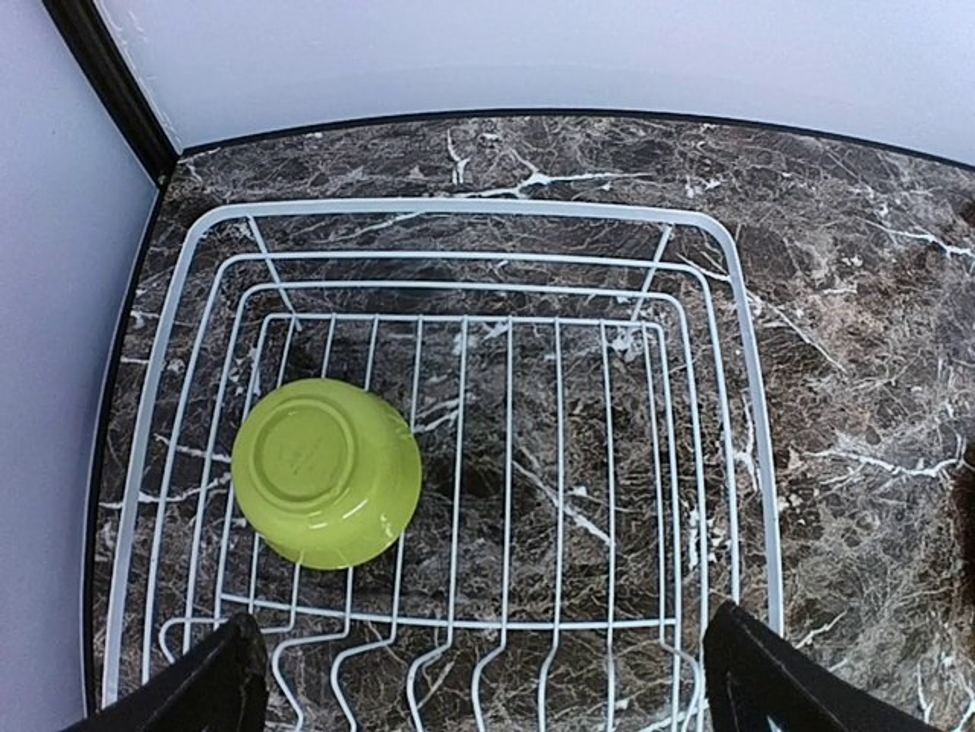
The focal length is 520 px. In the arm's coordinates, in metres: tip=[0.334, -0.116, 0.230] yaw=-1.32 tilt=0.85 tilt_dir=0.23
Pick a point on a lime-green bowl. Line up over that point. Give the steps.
Lime-green bowl: pixel (326, 468)
Spot straight below the gripper: (479, 612)
Gap right in the picture ~ -0.075 m
Gap up in the picture ~ 0.072 m
Picture right, in the arm's axes = (cos(yaw), sin(yaw)) = (cos(-1.32), sin(-1.32)) = (0.248, -0.969)
Picture up, in the arm's axes = (-sin(yaw), cos(yaw)) = (0.969, 0.248)
Move = gap right * picture right + gap up * picture up = -0.075 * (0.248, -0.969) + 0.072 * (0.969, 0.248) = (0.051, 0.091) m
New position = tip + move = (0.334, -0.116) + (0.051, 0.091) = (0.385, -0.025) m
Length of the move = sqrt(0.051**2 + 0.091**2) = 0.104 m
Lined up before the move (within 0.02 m)? 0.104 >= 0.02, so no
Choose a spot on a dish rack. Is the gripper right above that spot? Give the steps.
Dish rack: pixel (570, 385)
Spot straight below the gripper: (479, 612)
Gap right in the picture ~ 0.063 m
Gap up in the picture ~ 0.145 m
Picture right, in the arm's axes = (cos(yaw), sin(yaw)) = (cos(-1.32), sin(-1.32)) = (0.248, -0.969)
Picture up, in the arm's axes = (-sin(yaw), cos(yaw)) = (0.969, 0.248)
Move = gap right * picture right + gap up * picture up = 0.063 * (0.248, -0.969) + 0.145 * (0.969, 0.248) = (0.156, -0.025) m
New position = tip + move = (0.334, -0.116) + (0.156, -0.025) = (0.490, -0.141) m
Length of the move = sqrt(0.156**2 + (-0.025)**2) = 0.158 m
Lined up (within 0.02 m)? 0.158 >= 0.02, so no
